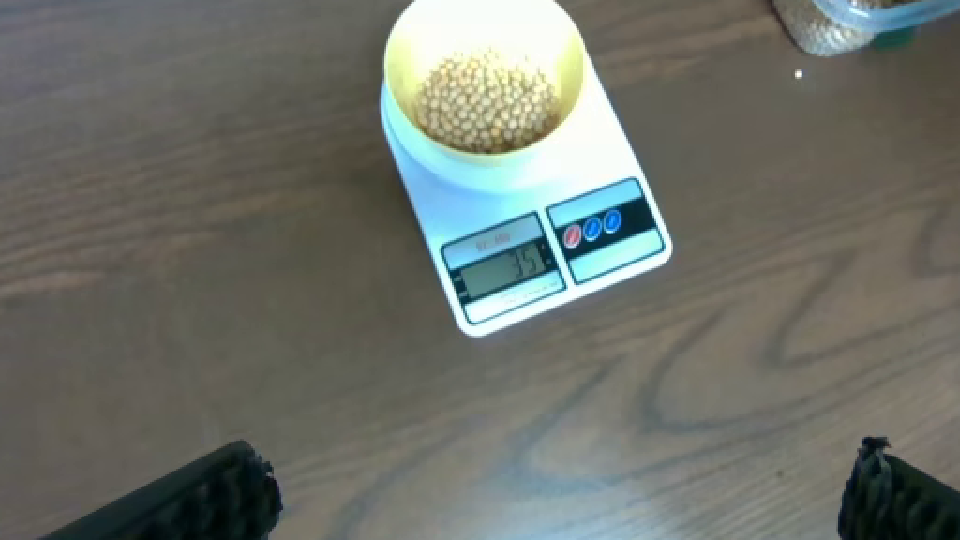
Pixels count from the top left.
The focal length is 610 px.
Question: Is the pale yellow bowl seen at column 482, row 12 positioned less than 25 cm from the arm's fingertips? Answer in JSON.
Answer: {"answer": false}

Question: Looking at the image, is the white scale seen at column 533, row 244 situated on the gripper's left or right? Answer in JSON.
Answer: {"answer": "left"}

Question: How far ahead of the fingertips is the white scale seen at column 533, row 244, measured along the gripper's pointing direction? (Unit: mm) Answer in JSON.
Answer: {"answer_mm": 294}

